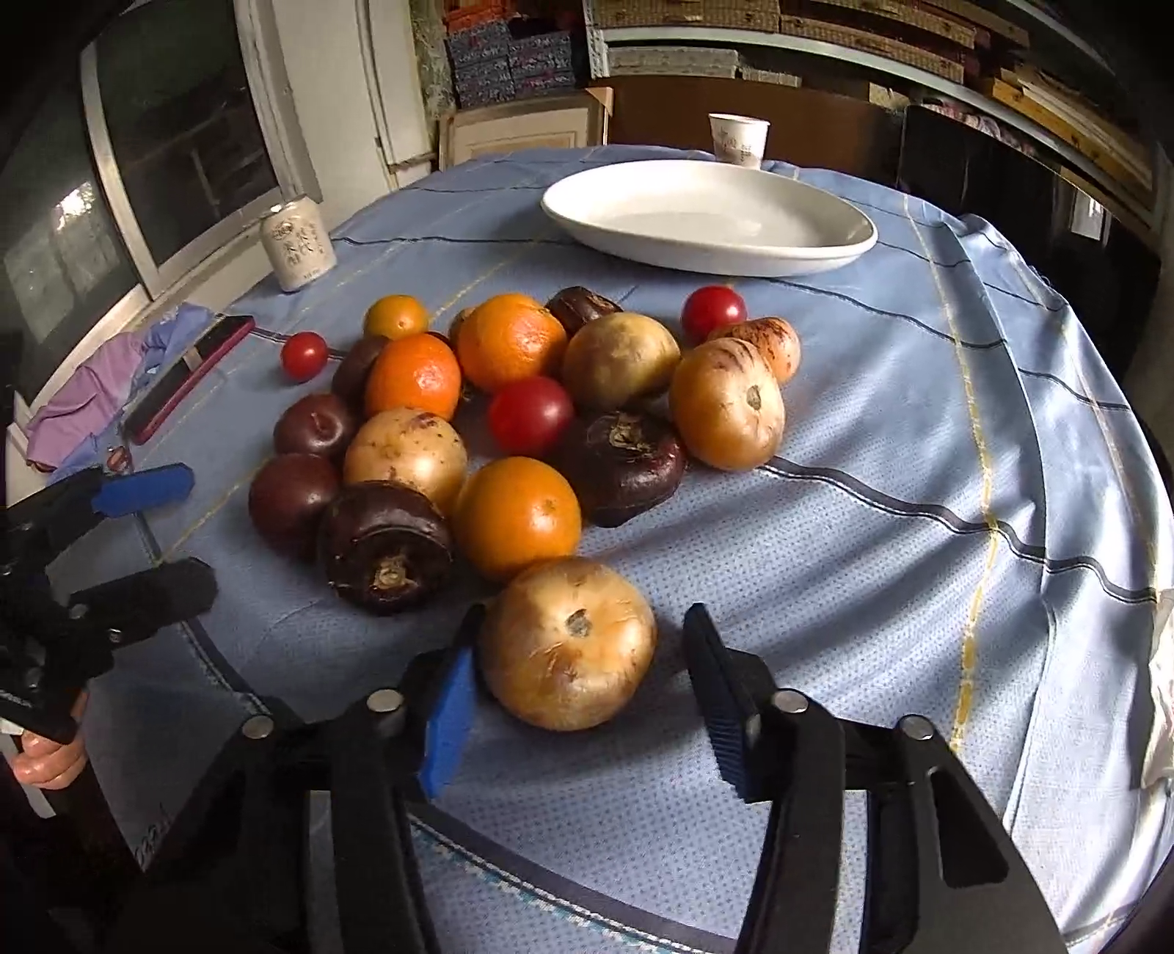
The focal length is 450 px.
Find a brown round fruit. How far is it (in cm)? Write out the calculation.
Pixel: (569, 637)
Edge pixels: (497, 598), (635, 690)
Size in pixels = sqrt((635 - 497)**2 + (690 - 598)**2) = 166 px
Real size ~ 3.9 cm
Depth = focal length * real size / size in pixels = 450 * 3.9 / 166 = 10.6 cm
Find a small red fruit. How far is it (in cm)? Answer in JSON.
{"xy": [715, 306], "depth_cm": 18.9}
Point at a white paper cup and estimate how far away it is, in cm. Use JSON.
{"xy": [739, 137], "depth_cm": 37.7}
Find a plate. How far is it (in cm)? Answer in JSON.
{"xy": [674, 213], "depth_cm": 32.5}
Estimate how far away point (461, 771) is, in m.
0.096
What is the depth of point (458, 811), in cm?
8.8
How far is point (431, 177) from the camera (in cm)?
54.5
